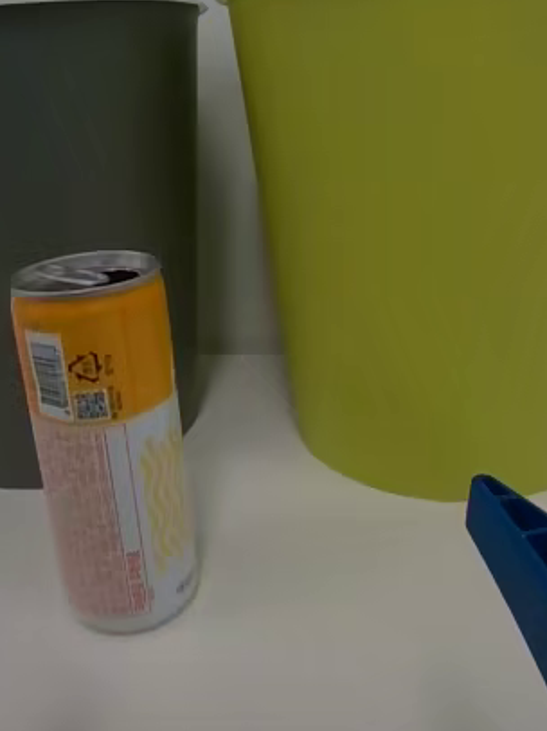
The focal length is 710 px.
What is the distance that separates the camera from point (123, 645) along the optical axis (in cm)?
26.4

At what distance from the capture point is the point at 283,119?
11.56 inches

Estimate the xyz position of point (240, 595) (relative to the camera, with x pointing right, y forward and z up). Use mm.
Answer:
(-14, 288, -90)

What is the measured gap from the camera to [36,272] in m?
0.239

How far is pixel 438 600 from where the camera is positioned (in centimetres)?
28.2

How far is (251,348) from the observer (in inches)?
20.44

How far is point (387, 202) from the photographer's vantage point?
11.21 inches

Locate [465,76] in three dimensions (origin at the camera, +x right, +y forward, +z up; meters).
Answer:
(0.070, 0.255, 0.106)

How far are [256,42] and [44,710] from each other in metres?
0.265

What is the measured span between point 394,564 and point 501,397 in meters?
0.086

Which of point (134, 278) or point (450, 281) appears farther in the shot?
point (450, 281)

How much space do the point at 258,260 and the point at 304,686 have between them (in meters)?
0.303

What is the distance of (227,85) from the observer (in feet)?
1.448

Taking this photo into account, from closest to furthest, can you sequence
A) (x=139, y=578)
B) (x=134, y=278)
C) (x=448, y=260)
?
(x=134, y=278), (x=139, y=578), (x=448, y=260)

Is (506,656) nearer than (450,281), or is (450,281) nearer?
(506,656)

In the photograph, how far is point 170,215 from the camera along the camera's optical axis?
0.344 meters

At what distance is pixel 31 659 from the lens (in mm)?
259

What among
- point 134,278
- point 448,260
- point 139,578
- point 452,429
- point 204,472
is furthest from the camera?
point 204,472

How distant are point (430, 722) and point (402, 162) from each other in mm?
194

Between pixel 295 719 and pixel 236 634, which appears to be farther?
pixel 236 634

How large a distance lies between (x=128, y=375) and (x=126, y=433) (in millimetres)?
20

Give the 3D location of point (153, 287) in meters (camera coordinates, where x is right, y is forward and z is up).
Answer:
(-0.040, 0.231, 0.026)

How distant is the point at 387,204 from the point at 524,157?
0.054 metres
